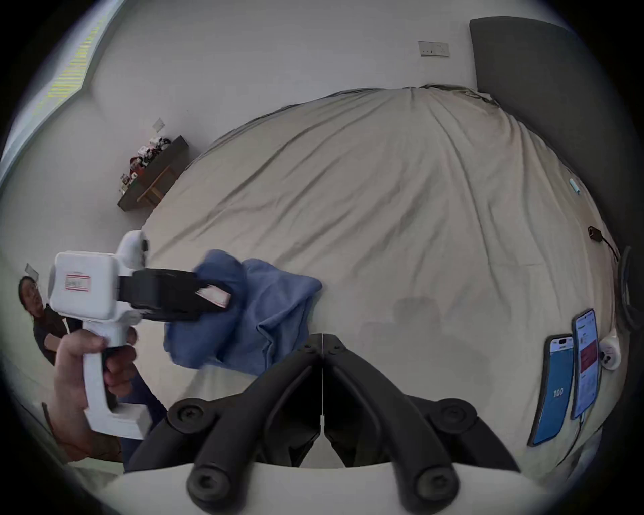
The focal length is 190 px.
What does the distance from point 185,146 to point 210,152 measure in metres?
0.663

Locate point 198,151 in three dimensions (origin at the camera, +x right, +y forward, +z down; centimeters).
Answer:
(-115.3, 136.3, -100.0)

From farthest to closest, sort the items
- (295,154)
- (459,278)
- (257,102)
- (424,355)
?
(257,102) → (295,154) → (459,278) → (424,355)

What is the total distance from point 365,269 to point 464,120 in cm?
63.7

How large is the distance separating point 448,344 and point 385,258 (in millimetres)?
137

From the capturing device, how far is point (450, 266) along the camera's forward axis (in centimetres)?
21.0

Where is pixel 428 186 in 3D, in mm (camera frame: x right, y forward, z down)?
(190, 290, -127)

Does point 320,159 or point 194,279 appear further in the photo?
point 320,159

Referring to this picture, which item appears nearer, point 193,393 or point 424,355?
point 424,355

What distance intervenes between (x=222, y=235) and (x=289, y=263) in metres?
0.214

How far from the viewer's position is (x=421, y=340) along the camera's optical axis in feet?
0.588

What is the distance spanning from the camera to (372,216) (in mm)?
292

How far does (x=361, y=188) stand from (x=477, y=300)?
26.6 cm

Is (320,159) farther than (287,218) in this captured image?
Yes

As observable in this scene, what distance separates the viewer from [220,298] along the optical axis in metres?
0.186

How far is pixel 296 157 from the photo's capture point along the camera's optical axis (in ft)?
1.603

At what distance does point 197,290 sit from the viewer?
168mm

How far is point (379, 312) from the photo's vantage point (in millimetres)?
212

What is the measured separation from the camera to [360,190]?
1.097 feet

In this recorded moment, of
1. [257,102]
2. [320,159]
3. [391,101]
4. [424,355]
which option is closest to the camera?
[424,355]

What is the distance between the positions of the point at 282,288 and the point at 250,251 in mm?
134

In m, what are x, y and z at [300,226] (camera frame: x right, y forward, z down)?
(-0.038, 0.330, -0.055)

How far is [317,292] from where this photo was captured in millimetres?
251
